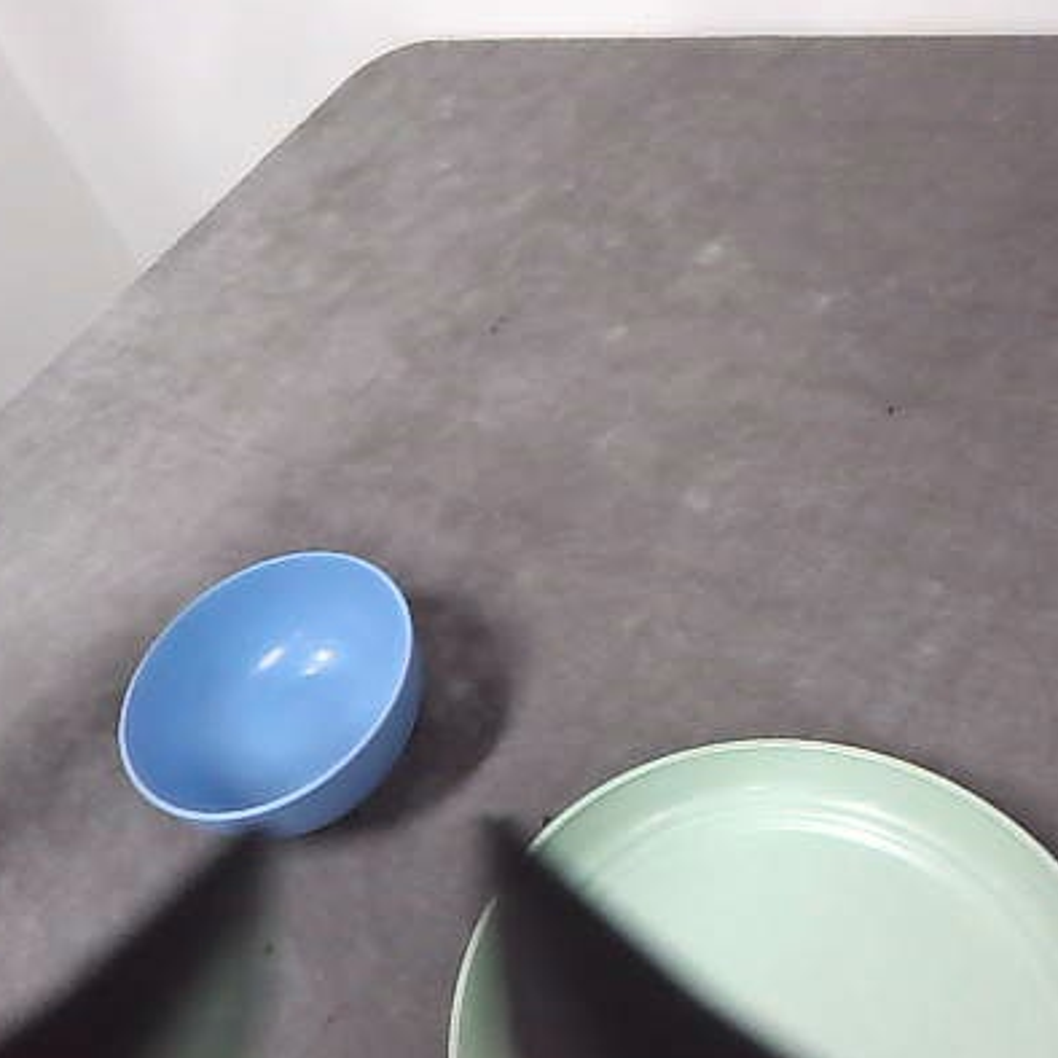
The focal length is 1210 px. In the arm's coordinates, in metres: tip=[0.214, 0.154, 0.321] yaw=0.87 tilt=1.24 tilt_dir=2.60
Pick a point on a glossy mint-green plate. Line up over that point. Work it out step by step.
Glossy mint-green plate: at (806, 978)
Going straight down, the gripper lands: below the image
Offset right in the image ≈ 0.022 m
Offset up in the image ≈ 0.130 m
Image right, in the arm's axes = (cos(yaw), sin(yaw)) = (cos(0.87), sin(0.87)) = (0.645, 0.764)
Image up, in the arm's axes = (-sin(yaw), cos(yaw)) = (-0.764, 0.645)
Move = offset right × image right + offset up × image up = 0.022 × (0.645, 0.764) + 0.130 × (-0.764, 0.645) = (-0.085, 0.101) m
Goal = tip + move = (0.214, 0.154) + (-0.085, 0.101) = (0.129, 0.255) m
Distance to move = √((-0.085)² + 0.101²) = 0.132 m
Lined up to begin with (within 0.02 m)? 0.132 ≥ 0.02, so no
